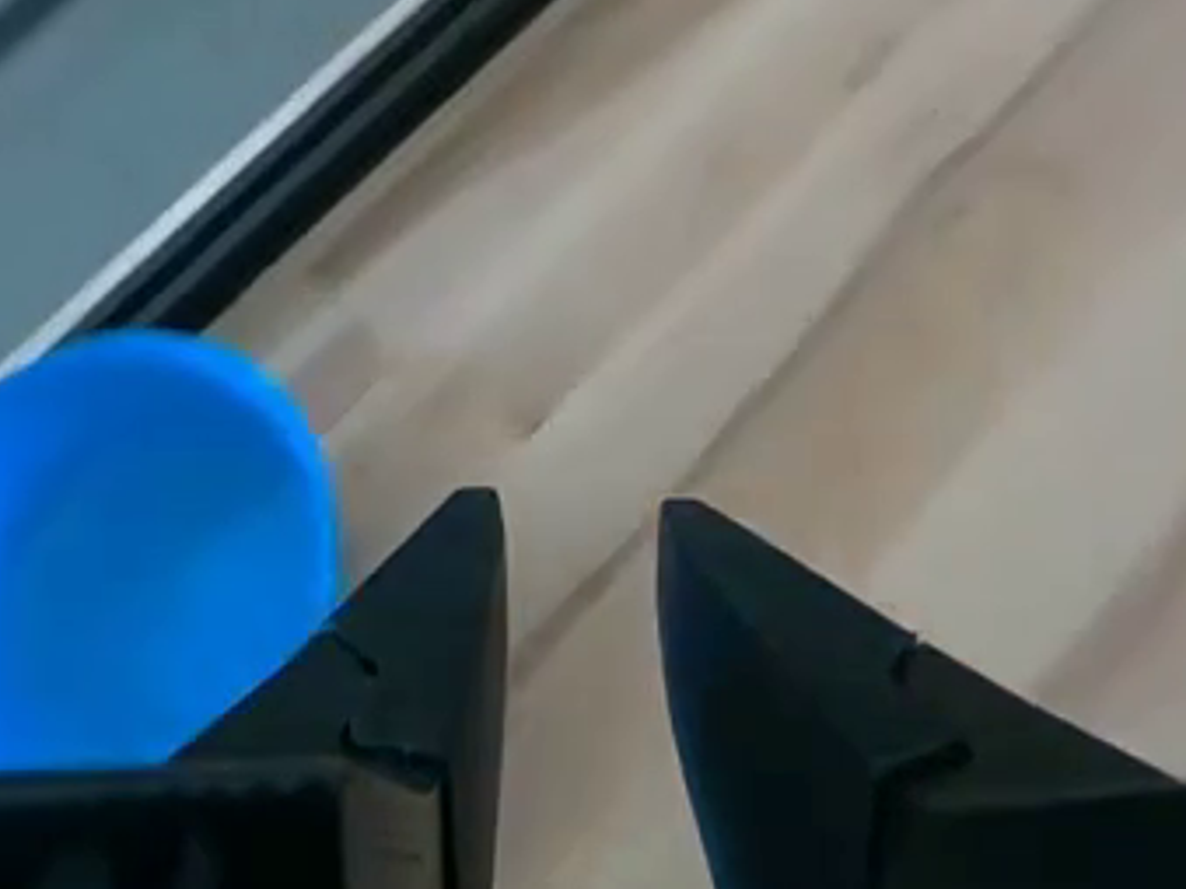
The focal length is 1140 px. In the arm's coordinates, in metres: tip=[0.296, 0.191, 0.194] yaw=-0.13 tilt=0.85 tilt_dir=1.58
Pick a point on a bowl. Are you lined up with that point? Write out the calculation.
Bowl: at (99, 547)
Where the gripper would land if lowered straight down: (650, 786)
Offset right in the picture ≈ -0.147 m
Offset up in the picture ≈ 0.063 m
Picture right, in the arm's axes = (cos(yaw), sin(yaw)) = (cos(-0.13), sin(-0.13)) = (0.992, -0.130)
Picture up, in the arm's axes = (-sin(yaw), cos(yaw)) = (0.130, 0.992)
Move = offset right · picture right + offset up · picture up = -0.147 · (0.992, -0.130) + 0.063 · (0.130, 0.992) = (-0.138, 0.082) m
New position = tip + move = (0.296, 0.191) + (-0.138, 0.082) = (0.158, 0.273) m
Length of the move = √((-0.138)² + 0.082²) = 0.161 m
Lined up (within 0.02 m)? 0.161 ≥ 0.02, so no
